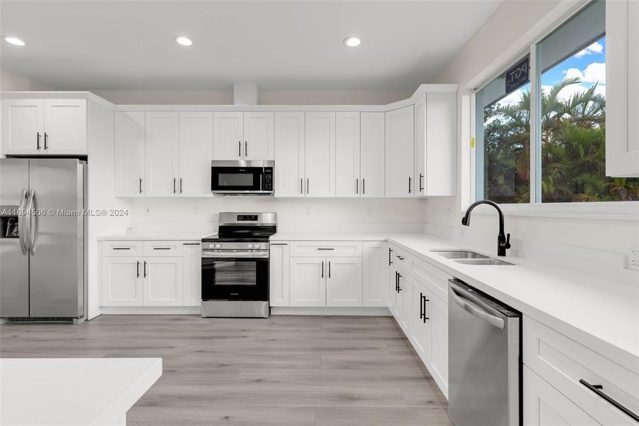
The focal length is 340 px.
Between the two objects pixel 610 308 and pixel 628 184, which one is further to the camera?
pixel 628 184

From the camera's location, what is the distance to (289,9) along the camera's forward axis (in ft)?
8.52

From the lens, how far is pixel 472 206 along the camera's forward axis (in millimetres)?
2229

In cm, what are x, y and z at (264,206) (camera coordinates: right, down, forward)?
(-71, -8, 438)

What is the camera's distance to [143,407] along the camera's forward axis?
2.07 m

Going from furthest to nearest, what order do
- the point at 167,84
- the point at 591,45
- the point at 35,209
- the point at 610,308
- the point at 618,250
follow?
the point at 167,84 > the point at 35,209 > the point at 591,45 > the point at 618,250 > the point at 610,308

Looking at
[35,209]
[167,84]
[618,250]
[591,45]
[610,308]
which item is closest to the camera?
[610,308]

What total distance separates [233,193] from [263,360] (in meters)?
2.03

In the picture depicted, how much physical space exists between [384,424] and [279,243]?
222cm

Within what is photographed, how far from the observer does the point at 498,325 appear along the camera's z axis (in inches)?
50.1

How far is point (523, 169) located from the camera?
2473 mm

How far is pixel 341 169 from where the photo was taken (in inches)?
160

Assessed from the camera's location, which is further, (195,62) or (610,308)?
(195,62)

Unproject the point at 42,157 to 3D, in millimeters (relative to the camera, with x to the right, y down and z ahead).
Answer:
(-3064, -615, 3703)

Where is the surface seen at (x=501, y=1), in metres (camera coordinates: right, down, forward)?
(1.34, -1.56, 2.48)

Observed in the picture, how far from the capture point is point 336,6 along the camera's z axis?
101 inches

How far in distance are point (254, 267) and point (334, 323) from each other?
1.07m

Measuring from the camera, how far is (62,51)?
3.31 metres

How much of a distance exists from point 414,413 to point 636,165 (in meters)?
1.74

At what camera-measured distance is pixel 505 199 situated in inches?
107

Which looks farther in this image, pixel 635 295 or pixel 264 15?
pixel 264 15

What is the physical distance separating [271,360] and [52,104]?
3.54m

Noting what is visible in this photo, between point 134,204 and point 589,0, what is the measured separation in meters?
4.78
